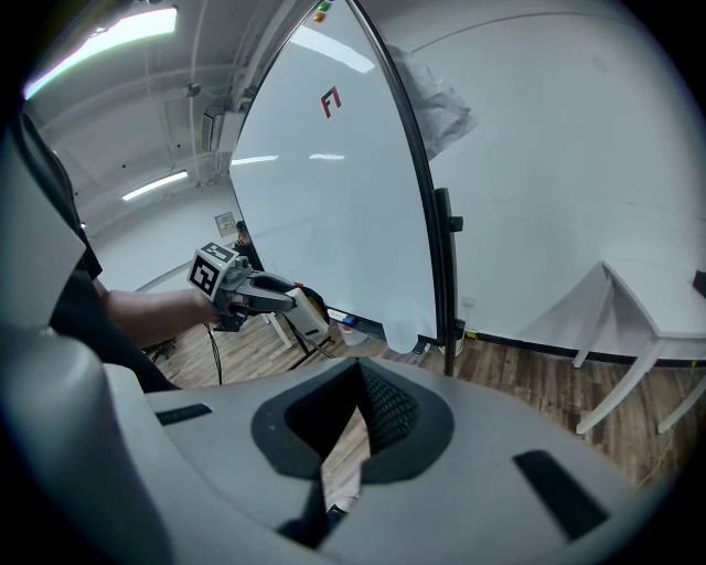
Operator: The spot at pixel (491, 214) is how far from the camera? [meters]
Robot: roughly 0.795 m
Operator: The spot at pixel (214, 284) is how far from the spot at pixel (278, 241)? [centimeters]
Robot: roughly 55.3 cm
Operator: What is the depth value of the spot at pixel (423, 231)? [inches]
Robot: roughly 10.8 in
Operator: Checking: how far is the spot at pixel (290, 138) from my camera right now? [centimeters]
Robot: roughly 37.4 cm
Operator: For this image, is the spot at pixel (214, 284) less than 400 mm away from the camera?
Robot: yes
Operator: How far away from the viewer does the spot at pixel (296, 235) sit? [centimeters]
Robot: roughly 58.6 cm
